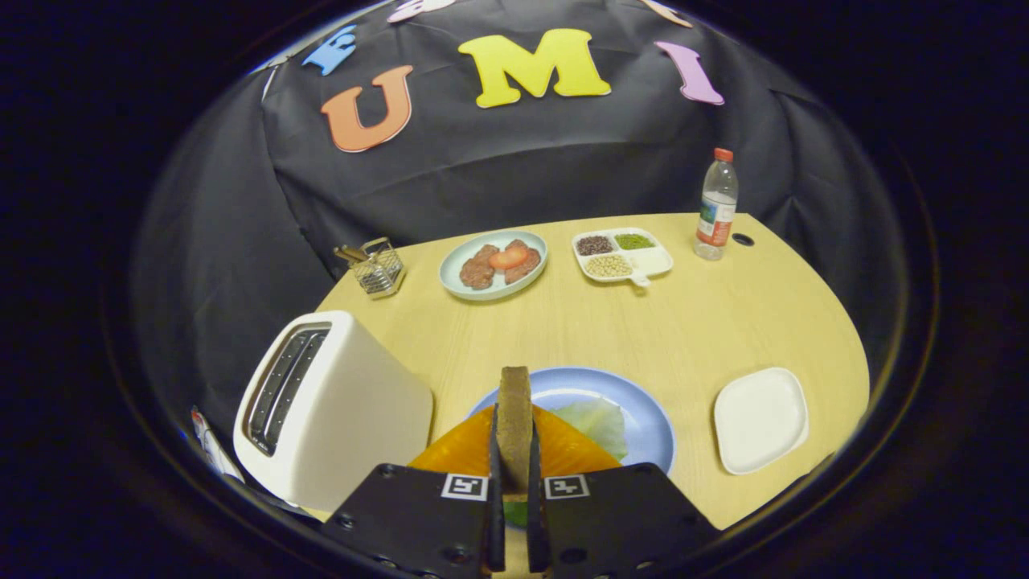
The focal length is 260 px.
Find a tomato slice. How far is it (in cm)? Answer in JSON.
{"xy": [505, 260], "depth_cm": 46.2}
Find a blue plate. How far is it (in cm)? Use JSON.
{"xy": [566, 384], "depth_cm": 25.3}
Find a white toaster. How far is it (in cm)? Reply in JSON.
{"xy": [334, 415], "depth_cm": 12.1}
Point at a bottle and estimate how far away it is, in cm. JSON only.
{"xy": [719, 195], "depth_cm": 30.0}
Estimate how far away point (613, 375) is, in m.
0.23
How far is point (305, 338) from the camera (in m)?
0.16
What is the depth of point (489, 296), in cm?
39.9
